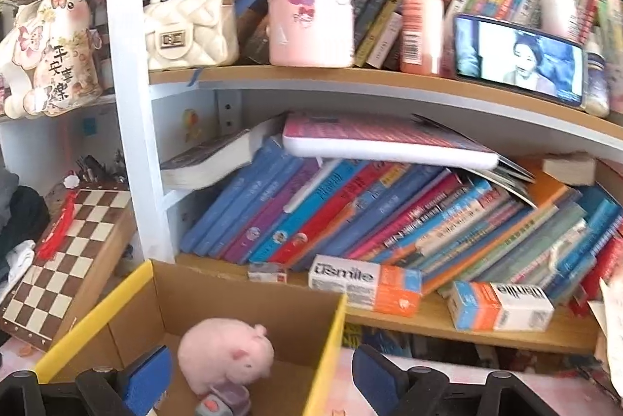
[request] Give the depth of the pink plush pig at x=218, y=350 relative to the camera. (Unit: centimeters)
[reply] 36.8 centimeters.
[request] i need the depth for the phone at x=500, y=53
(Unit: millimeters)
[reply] 261 millimeters.
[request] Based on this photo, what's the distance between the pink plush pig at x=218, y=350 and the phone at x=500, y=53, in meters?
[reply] 0.420 meters.
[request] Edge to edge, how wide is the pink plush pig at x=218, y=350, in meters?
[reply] 0.069 meters.
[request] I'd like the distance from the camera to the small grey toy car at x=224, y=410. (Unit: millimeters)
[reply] 336 millimeters.
